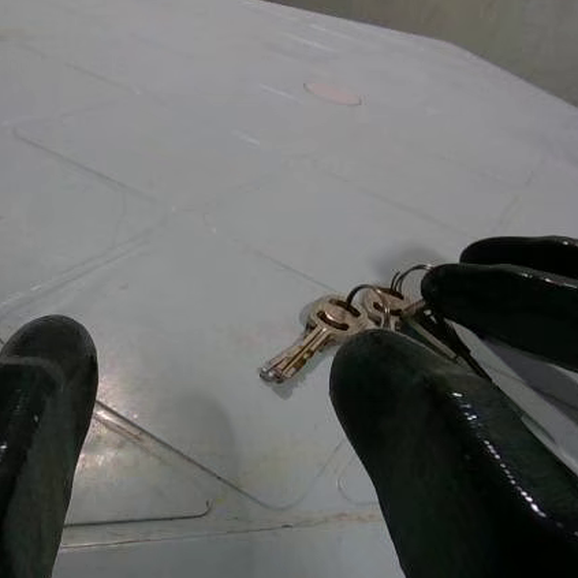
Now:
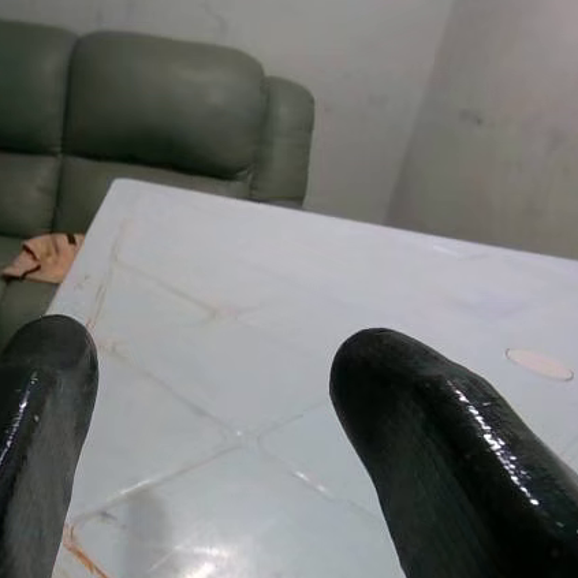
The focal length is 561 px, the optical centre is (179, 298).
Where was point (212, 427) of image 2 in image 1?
out of view
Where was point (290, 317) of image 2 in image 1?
[88, 47]
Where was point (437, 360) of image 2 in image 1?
on the gripper
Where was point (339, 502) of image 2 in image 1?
[88, 172]
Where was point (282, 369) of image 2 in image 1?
[63, 83]
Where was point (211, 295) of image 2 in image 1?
[1, 25]
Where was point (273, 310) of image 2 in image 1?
[71, 42]
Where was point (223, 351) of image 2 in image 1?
[0, 67]
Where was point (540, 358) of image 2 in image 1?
[337, 90]
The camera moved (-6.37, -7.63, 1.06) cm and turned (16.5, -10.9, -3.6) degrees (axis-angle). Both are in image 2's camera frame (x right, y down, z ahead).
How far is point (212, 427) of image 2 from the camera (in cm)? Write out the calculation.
Match in image 1: out of view, so can't triangulate
Estimated depth ≈ 29.3 cm
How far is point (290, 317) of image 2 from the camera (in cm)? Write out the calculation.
Match in image 1: (88, 47)
Lens distortion: small
With the camera's turn undone = (88, 47) rotated by (-16.5, 10.9, 3.6) degrees = (209, 223)
Parallax in y = 223 - 317 = -94 px
Pixels from centre = 223 - 298 = -75 px
Depth = (focal length · move down - pixels from centre · move ahead) / parallax = (561 · (-7.63) - (-75) · 1.06) / (-94) = (-4280.43 - (-79.5)) / (-94) = -4200.93 / (-94) = 44.7 cm
